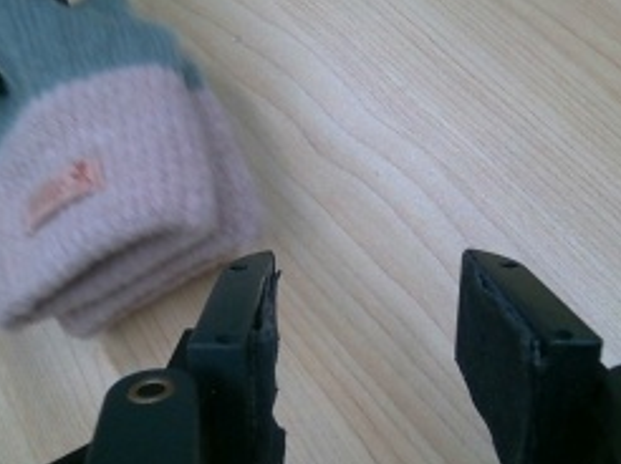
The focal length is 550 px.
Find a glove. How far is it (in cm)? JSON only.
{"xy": [109, 197], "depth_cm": 15.6}
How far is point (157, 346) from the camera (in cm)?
19.3
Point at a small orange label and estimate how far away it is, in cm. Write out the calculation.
Pixel: (79, 180)
Edges: (29, 213), (99, 167)
Span in pixels = sqrt((99 - 29)**2 + (213 - 167)**2) = 84 px
Real span ~ 2.4 cm
Depth = focal length * real span / span in pixels = 550 * 2.4 / 84 = 15.7 cm
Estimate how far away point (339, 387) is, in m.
0.18
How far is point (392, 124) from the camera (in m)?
0.22
